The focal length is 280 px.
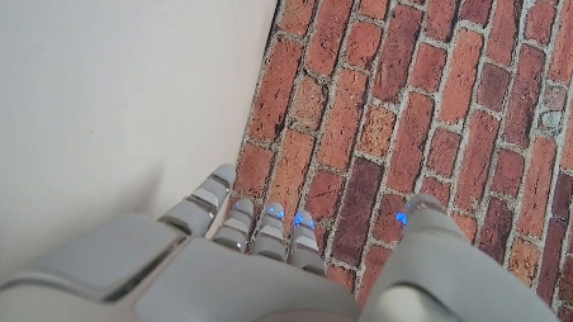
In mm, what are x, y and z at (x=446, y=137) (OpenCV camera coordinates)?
(314, -41, 546)

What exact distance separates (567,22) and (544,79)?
0.418 ft

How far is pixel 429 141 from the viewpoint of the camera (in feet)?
1.79

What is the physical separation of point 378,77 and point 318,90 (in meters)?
0.12

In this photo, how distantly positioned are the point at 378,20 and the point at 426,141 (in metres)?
0.24

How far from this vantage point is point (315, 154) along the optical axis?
537 mm

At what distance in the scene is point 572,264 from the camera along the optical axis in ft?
1.74

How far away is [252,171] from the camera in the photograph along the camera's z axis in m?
0.53

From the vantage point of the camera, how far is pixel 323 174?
1.743 feet

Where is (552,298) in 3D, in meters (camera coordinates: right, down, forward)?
(0.528, 0.252, 0.520)

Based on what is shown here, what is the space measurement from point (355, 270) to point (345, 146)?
218 mm

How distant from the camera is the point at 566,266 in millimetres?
530

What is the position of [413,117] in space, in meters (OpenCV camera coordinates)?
(0.249, -0.077, 0.549)

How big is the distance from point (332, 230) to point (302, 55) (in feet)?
1.03

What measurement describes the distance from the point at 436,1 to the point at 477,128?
0.25 metres

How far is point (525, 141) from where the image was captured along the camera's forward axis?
0.55 m

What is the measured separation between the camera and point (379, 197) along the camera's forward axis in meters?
0.53

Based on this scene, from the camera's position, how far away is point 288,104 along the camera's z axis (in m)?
0.55
